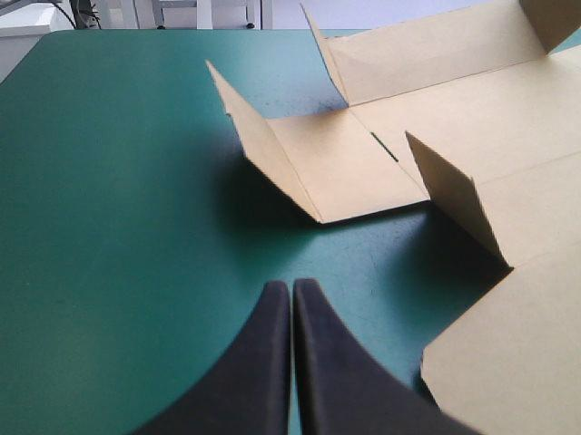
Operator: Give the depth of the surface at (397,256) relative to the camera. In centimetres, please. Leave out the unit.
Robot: 36.1
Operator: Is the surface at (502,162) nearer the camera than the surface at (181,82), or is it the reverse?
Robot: surface at (502,162)
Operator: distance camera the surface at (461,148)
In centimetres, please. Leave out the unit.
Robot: 47.9
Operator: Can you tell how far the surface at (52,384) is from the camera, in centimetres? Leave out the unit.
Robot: 27.6
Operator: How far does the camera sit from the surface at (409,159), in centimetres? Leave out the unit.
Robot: 46.0
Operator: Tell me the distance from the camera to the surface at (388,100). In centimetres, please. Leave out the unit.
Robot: 55.6
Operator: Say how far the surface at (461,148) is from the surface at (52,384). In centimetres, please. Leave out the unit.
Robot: 42.0
